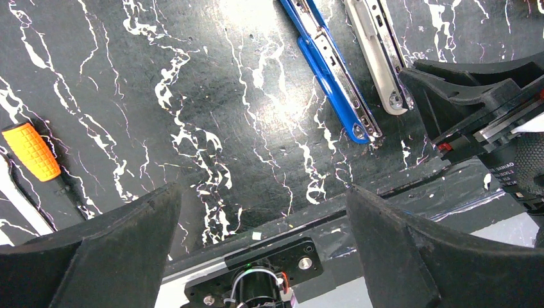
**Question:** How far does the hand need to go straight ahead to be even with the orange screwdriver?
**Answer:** 4.2 in

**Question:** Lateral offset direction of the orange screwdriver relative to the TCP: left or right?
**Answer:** Left

